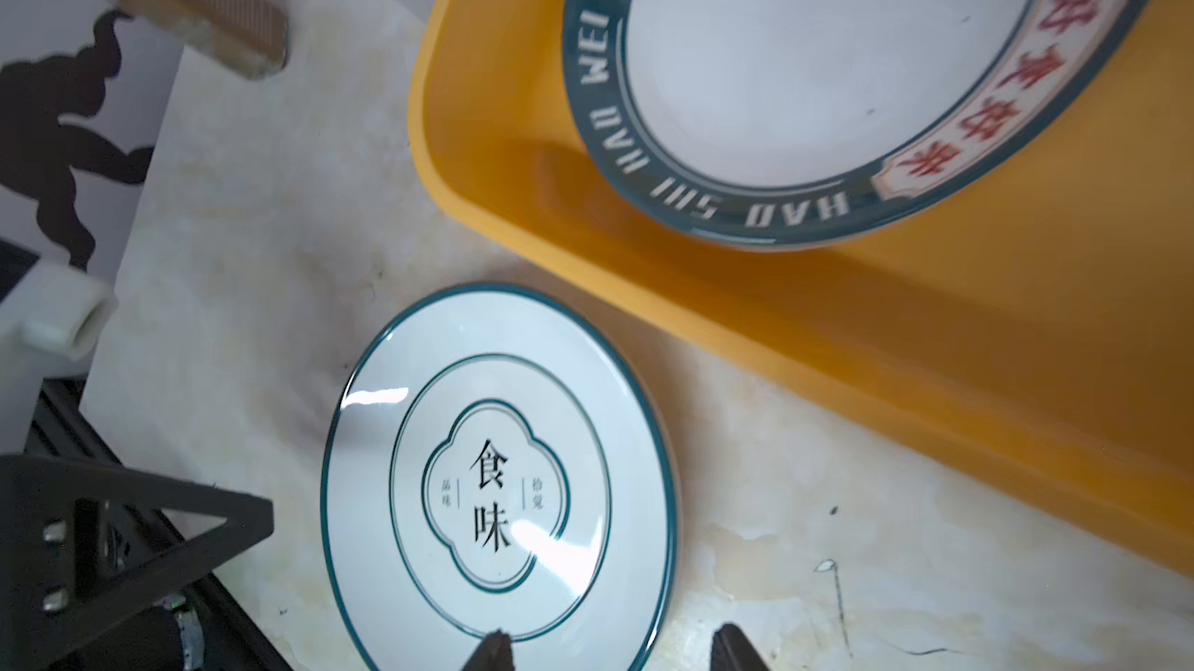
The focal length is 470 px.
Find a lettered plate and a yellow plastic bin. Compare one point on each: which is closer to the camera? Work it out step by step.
Lettered plate: at (791, 112), depth ~ 18.1 cm
Yellow plastic bin: at (1063, 331), depth ~ 16.1 cm
Comparison: 16.1 < 18.1
Closer to the camera: yellow plastic bin
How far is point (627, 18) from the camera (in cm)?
20.4
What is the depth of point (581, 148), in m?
0.234
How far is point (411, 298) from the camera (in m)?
0.285
